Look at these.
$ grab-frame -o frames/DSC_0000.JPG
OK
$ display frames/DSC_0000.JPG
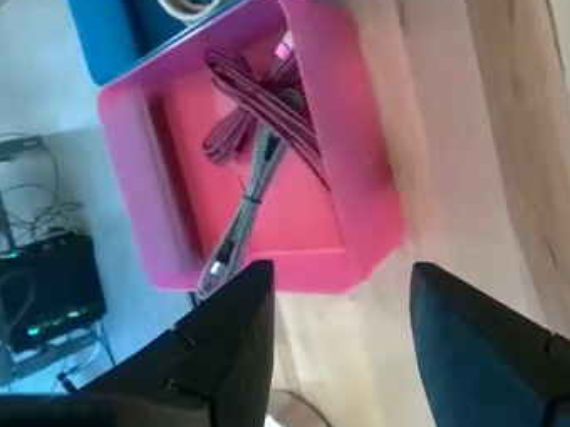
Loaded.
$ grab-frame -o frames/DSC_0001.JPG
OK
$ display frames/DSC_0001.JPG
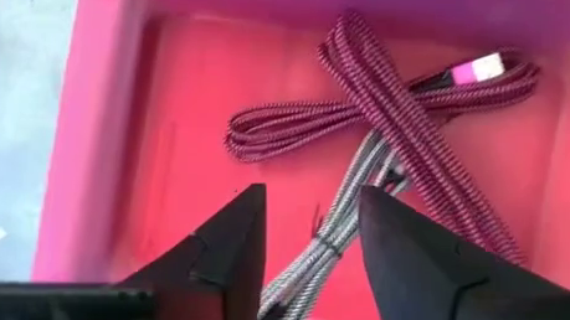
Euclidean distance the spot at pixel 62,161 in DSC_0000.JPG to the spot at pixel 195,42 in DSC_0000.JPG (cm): 262.1
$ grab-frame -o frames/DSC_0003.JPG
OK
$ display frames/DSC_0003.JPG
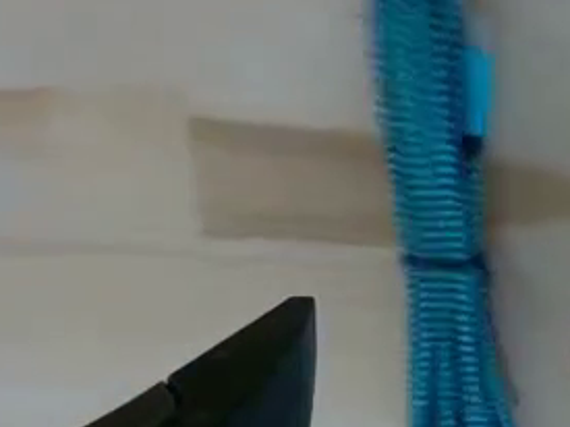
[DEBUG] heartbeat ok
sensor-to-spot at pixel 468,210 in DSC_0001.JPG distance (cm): 18.9
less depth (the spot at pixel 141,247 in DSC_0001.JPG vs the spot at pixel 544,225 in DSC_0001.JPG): spot at pixel 544,225 in DSC_0001.JPG
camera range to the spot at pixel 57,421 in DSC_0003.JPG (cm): 21.0
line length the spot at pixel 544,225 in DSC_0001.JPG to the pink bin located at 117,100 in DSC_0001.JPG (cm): 23.9
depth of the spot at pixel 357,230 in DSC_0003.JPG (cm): 16.0
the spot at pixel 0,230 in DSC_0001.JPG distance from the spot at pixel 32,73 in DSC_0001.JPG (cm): 54.6
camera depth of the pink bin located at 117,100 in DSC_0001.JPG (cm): 23.4
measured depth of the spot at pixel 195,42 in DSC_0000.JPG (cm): 37.5
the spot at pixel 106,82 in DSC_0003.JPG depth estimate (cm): 17.1
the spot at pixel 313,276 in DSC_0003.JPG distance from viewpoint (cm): 16.8
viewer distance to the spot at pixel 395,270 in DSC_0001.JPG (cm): 8.2
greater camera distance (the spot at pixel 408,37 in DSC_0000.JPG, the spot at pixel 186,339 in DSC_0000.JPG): spot at pixel 408,37 in DSC_0000.JPG
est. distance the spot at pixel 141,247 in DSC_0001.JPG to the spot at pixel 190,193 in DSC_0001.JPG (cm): 4.9
